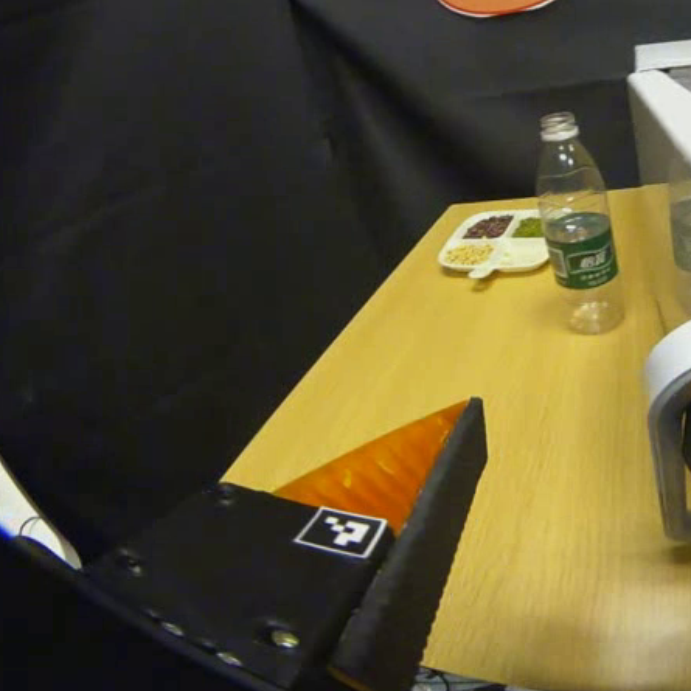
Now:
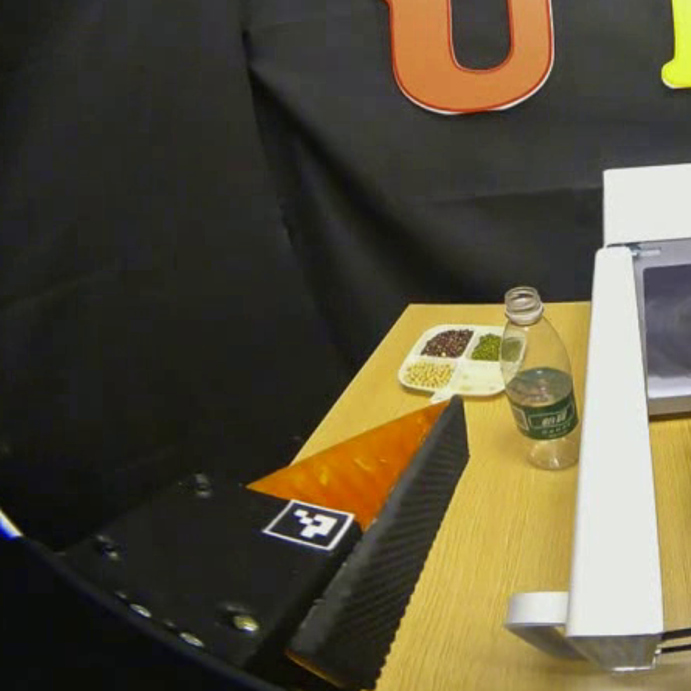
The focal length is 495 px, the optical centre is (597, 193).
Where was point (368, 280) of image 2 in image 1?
[408, 178]
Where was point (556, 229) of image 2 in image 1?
[594, 122]
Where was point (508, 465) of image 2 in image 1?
[548, 334]
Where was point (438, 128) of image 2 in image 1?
[474, 30]
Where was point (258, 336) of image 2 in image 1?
[300, 249]
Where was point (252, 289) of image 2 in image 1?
[294, 201]
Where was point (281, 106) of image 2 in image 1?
[322, 26]
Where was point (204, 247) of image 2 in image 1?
[247, 160]
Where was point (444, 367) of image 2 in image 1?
[485, 247]
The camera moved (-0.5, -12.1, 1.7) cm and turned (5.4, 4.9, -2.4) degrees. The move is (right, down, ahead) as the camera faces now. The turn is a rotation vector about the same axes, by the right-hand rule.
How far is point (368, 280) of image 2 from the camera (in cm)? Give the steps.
Match in image 1: (408, 178)
Lens distortion: too large to triangulate
Depth: about 79.6 cm
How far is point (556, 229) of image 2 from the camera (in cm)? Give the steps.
Match in image 1: (594, 122)
Lens distortion: too large to triangulate
Depth: about 77.6 cm
